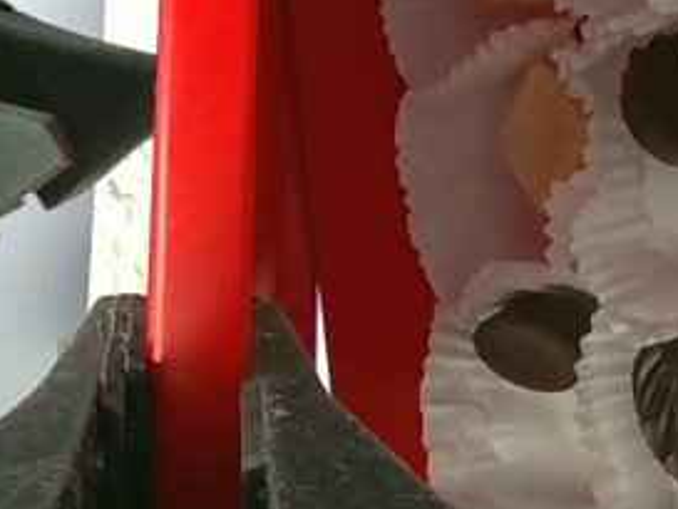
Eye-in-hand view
In camera coordinates, point (175, 420) has a depth of 0.097 m.
Seen from the camera, point (639, 127) lies at a depth of 0.238 m.
The segment joining point (639, 127) and point (641, 182) has a length of 0.013 m.
Between point (58, 336) and point (80, 162), the object deeper in the scene is point (58, 336).
From where the picture was taken, point (641, 182) is about 0.244 m away.
Point (547, 83) is at a depth of 0.267 m.
Along the camera's viewing axis, point (646, 167) is 0.243 m out.
